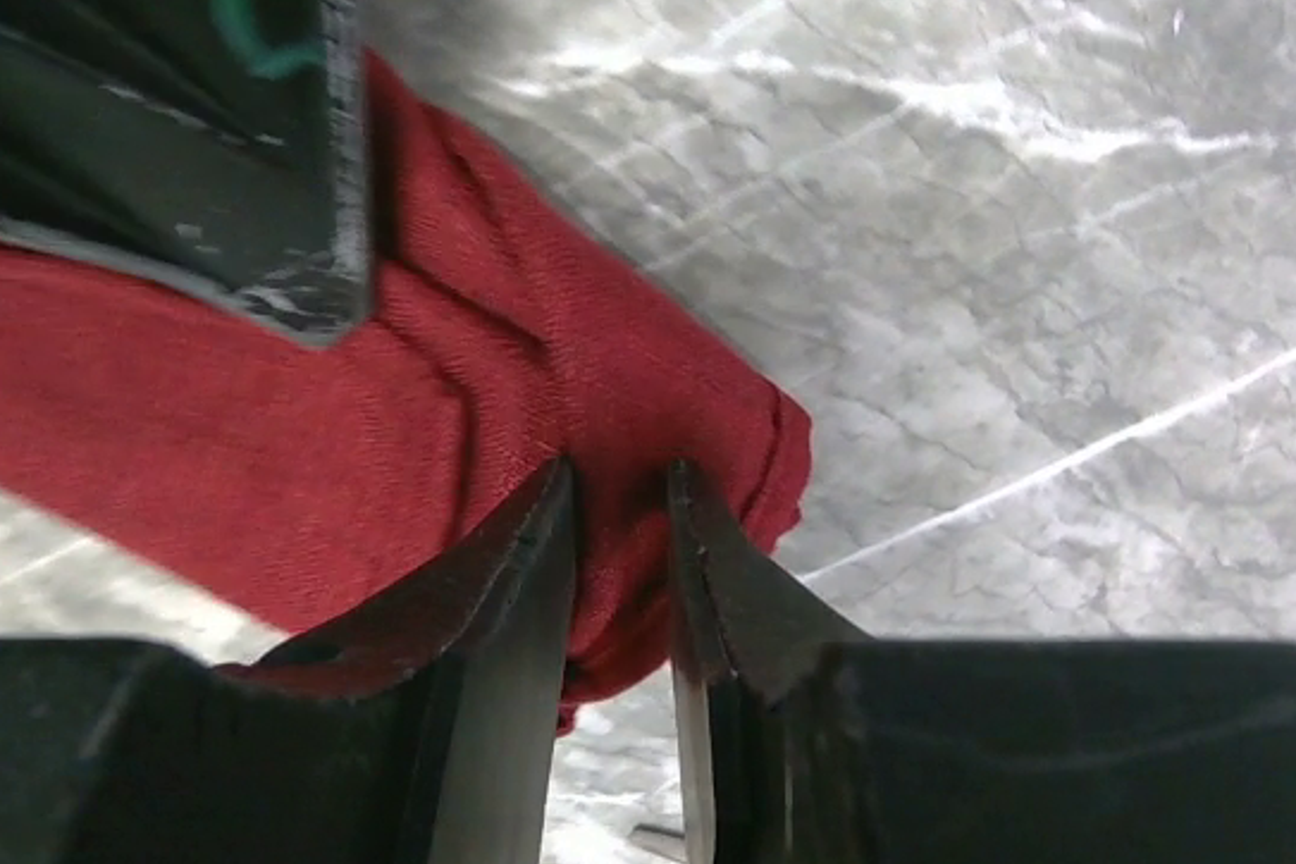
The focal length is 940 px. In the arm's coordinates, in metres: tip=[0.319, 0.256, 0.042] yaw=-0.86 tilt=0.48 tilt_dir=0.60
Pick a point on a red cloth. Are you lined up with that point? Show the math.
Red cloth: at (289, 476)
Going straight down, the gripper lands at: (616, 457)
Error right in the picture ≈ -0.058 m
Error up in the picture ≈ -0.006 m
Picture right, in the arm's axes = (cos(yaw), sin(yaw)) = (cos(-0.86), sin(-0.86)) = (0.652, -0.758)
Picture up, in the arm's axes = (-sin(yaw), cos(yaw)) = (0.758, 0.652)
Move = error right * picture right + error up * picture up = -0.058 * (0.652, -0.758) + (-0.006) * (0.758, 0.652) = (-0.042, 0.040) m
Goal = tip + move = (0.319, 0.256) + (-0.042, 0.040) = (0.277, 0.296) m
Distance to move = sqrt((-0.042)^2 + 0.040^2) = 0.058 m
Lined up (within 0.02 m)? 0.058 >= 0.02, so no
